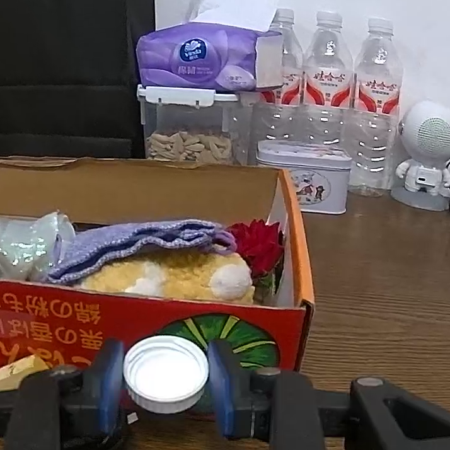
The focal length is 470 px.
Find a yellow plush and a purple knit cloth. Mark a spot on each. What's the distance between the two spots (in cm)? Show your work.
Yellow plush: at (176, 275), depth ~ 23.9 cm
Purple knit cloth: at (96, 246), depth ~ 23.6 cm
Offset across the image ~ 4.3 cm
Depth offset = 23.9 - 23.6 = 0.3 cm
Total distance = sqrt(offset across the image**2 + depth offset**2) = sqrt(4.3**2 + 0.3**2) = 4.3 cm
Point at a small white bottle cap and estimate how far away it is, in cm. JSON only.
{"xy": [166, 372], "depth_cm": 12.5}
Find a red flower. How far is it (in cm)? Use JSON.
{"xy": [260, 249], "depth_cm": 29.6}
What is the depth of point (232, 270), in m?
0.245
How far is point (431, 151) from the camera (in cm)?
51.2
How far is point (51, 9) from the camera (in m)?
0.504
